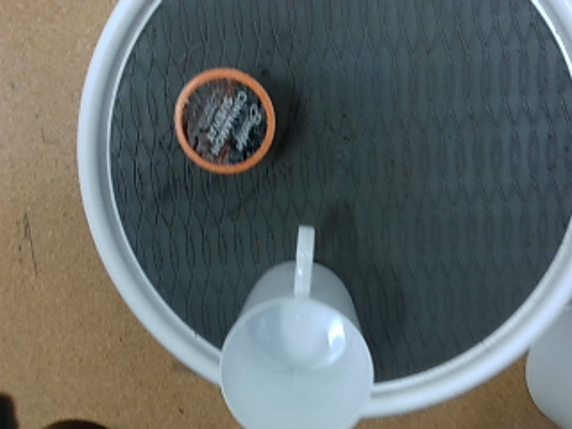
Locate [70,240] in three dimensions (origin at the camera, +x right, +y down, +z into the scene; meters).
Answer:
(-0.213, 0.026, 0.522)

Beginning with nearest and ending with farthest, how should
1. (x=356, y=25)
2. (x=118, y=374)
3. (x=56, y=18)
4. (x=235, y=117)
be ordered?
(x=235, y=117) → (x=356, y=25) → (x=56, y=18) → (x=118, y=374)

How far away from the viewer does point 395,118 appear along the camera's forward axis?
31.3 cm

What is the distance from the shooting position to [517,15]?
29.5 centimetres

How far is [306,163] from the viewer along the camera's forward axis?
32.2 cm

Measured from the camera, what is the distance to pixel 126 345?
1.783ft

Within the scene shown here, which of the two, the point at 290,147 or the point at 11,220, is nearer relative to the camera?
the point at 290,147

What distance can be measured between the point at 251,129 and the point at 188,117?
0.03m

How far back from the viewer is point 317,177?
0.32 metres

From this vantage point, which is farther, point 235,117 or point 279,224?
point 279,224

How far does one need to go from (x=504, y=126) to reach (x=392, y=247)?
0.308 ft

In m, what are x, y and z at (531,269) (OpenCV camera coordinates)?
(0.140, 0.033, 0.325)

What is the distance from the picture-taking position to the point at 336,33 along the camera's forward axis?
30.5 centimetres

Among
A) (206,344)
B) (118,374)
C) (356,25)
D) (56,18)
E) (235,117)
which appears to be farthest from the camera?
(118,374)

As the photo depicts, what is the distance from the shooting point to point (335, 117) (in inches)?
12.40

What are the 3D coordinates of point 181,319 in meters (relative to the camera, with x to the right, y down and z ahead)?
(-0.071, 0.066, 0.343)

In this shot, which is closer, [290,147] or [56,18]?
[290,147]

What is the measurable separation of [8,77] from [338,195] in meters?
0.34

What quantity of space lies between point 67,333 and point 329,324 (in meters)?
0.34

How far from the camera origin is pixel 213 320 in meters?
0.34

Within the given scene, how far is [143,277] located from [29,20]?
0.29 metres

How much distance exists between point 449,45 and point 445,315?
0.16 m

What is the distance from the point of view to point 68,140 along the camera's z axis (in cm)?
50.1
